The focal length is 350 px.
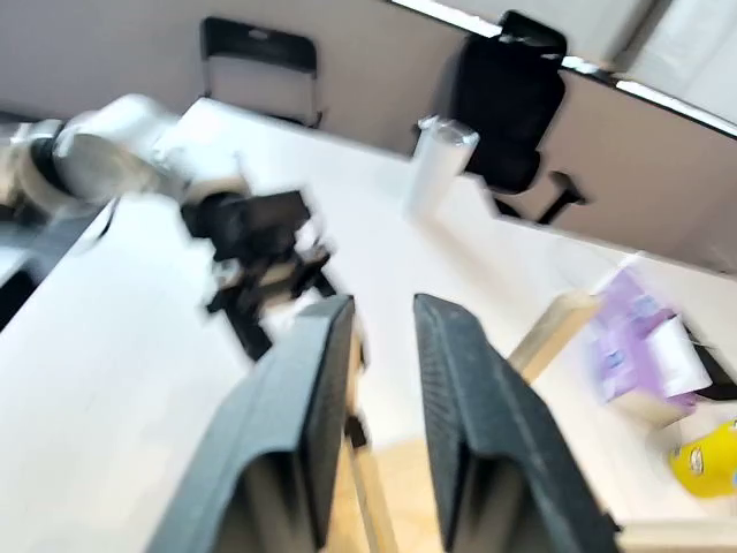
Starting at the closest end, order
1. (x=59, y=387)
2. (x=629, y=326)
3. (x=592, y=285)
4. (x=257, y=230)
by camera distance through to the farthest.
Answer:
(x=257, y=230) < (x=59, y=387) < (x=629, y=326) < (x=592, y=285)

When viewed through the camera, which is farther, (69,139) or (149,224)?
(149,224)

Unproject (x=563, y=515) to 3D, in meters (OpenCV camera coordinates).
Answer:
(0.025, 0.029, 0.046)

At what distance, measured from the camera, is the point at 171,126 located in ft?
1.037

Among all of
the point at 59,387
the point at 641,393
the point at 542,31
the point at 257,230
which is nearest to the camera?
the point at 257,230

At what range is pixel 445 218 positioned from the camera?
73.4 cm

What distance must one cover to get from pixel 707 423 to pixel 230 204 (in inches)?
30.05

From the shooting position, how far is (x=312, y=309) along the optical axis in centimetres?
8.5

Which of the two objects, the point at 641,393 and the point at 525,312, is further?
the point at 525,312

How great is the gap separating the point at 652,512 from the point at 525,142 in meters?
1.457

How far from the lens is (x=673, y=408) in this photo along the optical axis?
476mm

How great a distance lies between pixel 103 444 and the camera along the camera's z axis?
11.85 inches

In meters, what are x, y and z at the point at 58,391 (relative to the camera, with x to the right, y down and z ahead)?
(-0.289, 0.090, 0.316)

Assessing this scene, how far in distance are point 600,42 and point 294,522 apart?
2118mm

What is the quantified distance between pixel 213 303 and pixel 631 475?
539 millimetres

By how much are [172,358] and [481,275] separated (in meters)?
0.500

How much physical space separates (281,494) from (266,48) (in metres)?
1.549

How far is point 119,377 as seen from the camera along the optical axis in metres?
0.340

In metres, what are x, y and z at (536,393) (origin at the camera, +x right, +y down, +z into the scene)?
(0.029, 0.018, 0.064)

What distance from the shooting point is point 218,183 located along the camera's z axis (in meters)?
0.270

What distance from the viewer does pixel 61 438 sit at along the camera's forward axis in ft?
0.966

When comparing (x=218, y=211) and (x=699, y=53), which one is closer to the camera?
(x=218, y=211)

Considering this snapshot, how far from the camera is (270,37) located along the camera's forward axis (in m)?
1.252
